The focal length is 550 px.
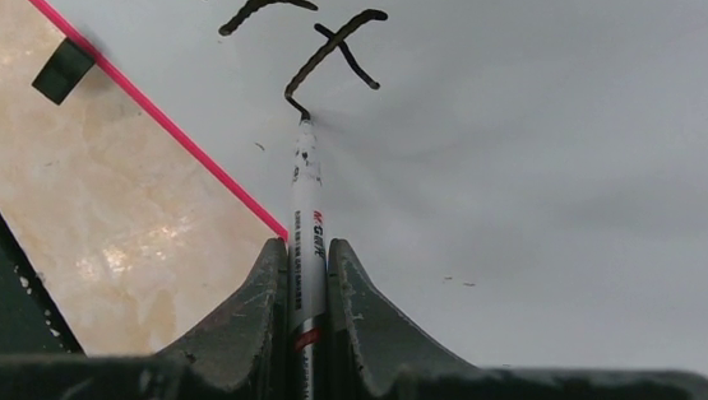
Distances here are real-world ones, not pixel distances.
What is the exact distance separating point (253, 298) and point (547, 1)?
0.093m

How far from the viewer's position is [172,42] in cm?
18.7

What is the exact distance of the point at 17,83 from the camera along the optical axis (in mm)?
230

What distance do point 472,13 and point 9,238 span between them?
230 mm

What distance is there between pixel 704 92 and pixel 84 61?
0.195m

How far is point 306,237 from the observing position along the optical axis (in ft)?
0.447

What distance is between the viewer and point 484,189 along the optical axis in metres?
0.175

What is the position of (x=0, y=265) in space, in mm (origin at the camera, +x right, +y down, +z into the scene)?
(-165, 31, 250)

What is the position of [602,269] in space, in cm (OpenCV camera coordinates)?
(7.8, 2.2, 17.7)

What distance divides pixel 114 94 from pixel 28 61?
1.47 inches

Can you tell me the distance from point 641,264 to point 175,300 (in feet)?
0.675

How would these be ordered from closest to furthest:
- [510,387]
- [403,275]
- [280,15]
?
[510,387] → [280,15] → [403,275]

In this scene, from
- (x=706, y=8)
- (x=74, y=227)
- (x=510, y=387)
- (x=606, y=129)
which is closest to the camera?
(x=510, y=387)

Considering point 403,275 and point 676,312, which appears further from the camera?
point 403,275

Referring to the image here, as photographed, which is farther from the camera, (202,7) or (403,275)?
(403,275)

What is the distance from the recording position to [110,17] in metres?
0.190

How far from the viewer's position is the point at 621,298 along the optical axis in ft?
0.598

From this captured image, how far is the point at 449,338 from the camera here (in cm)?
24.4

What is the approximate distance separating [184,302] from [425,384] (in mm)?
260

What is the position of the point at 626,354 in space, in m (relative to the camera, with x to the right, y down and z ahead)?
(0.097, 0.055, 0.201)

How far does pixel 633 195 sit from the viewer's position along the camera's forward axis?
5.97 inches

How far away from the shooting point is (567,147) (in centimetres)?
15.1

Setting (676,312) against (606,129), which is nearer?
(606,129)
